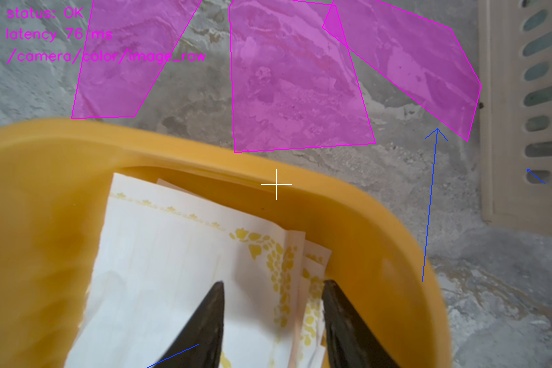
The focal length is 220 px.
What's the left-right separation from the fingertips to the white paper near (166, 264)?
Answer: 5.6 cm left
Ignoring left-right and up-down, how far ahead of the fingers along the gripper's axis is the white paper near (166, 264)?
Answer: About 1.5 cm
